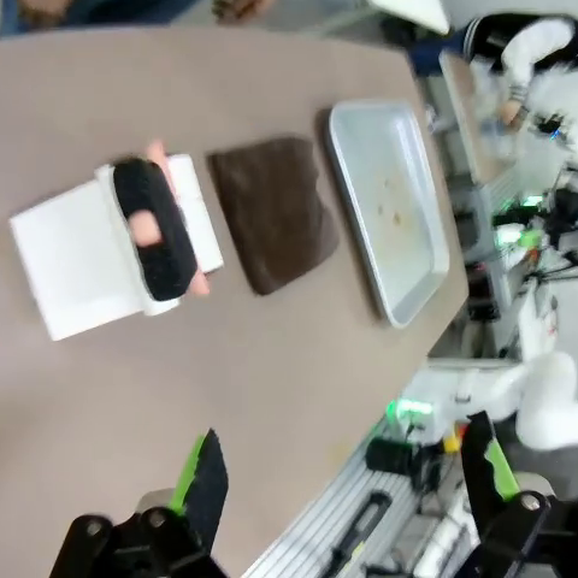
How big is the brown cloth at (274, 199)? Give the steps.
True size ≈ 16.5 cm
Opposite edges: (257, 143), (298, 278)
Size in the image = √((298 − 257)² + (278 − 143)²) = 141 px
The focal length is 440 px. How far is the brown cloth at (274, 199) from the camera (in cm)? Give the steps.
Distance from the camera = focal length × true size / size in the image = 440 × 16.5 / 141 = 51.5 cm
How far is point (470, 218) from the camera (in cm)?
181.8
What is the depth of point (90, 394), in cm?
32.5
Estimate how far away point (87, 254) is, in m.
0.288
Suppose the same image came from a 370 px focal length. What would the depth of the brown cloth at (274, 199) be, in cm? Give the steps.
Distance from the camera = focal length × true size / size in the image = 370 × 16.5 / 141 = 43.3 cm
